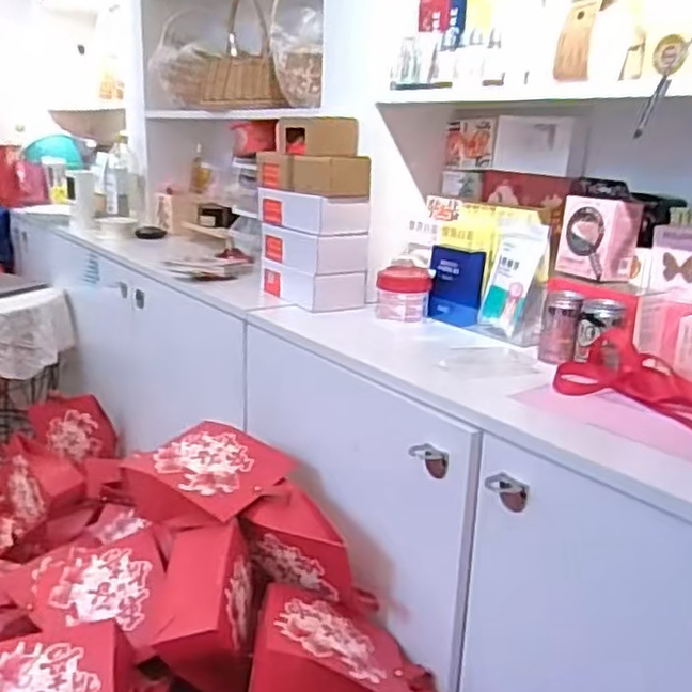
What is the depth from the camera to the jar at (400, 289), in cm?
110.6
